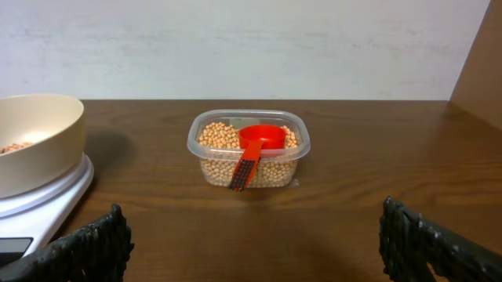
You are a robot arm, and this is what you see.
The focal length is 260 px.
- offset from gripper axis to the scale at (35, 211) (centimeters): left: 23.3; down: 11.4
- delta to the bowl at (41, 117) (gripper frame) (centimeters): left: 29.5; down: 4.8; forward: 26.3
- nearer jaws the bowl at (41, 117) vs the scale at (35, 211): scale
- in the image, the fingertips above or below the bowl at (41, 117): below
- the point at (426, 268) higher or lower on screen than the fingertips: lower
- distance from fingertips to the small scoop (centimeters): 27.4
